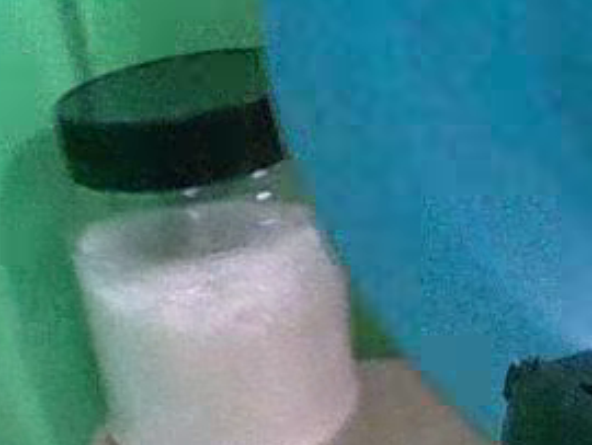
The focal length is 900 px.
> Which object lies further away from the lens, the spot at pixel <156, 406> or the spot at pixel <222, 130>?
the spot at pixel <156, 406>
> How far from the camera would you say the spot at pixel <233, 367> is?
349 mm
> Need depth of the spot at pixel <90, 312> from the camera.
357 mm
> 1000 mm — is the spot at pixel <53, 14> closer than that to the camera? (yes/no)
yes
> Given 480 mm, is the spot at pixel <290, 373> nearer the camera than that? (yes/no)
yes
> depth of the spot at pixel <130, 194>
317 mm
